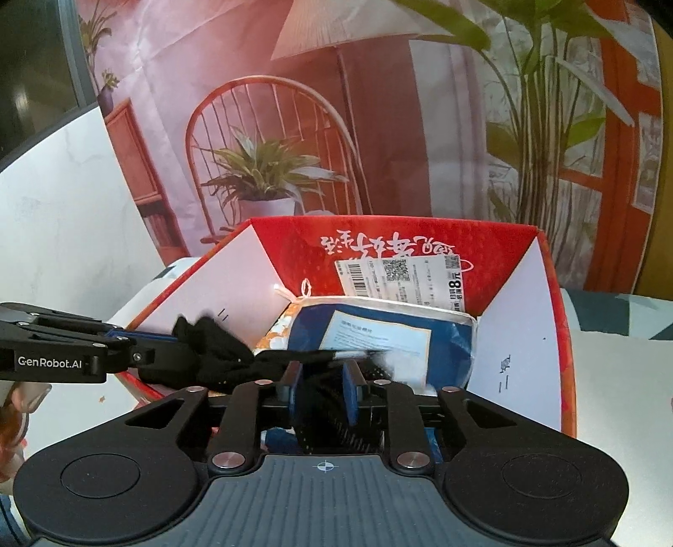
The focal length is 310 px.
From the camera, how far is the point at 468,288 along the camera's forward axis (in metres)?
0.279

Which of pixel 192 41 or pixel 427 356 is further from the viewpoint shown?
pixel 192 41

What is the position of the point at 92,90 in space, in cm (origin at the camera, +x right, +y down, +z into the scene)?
(-93.4, -82.5, 82.5)

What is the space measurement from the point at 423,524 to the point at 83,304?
1.378 meters

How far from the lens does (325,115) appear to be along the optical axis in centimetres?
45.9

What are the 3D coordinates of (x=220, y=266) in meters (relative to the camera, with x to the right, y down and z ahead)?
(-0.106, -0.027, 0.321)

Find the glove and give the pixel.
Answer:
(219, 354)

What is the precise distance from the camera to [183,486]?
4.5cm

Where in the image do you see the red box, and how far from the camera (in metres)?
(560,337), 0.136 metres

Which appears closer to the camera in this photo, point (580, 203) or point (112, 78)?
point (580, 203)

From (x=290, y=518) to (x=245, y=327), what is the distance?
31.1cm

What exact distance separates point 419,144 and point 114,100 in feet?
2.670

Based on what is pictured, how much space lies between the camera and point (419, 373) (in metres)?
0.263

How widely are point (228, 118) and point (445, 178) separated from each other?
0.421 m

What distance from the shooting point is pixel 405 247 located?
11.29 inches

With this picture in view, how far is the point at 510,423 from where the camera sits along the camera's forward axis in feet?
0.211

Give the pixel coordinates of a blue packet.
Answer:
(379, 337)

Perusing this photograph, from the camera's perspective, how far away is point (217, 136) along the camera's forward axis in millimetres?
575

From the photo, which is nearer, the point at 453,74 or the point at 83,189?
the point at 453,74

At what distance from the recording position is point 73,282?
0.963 metres
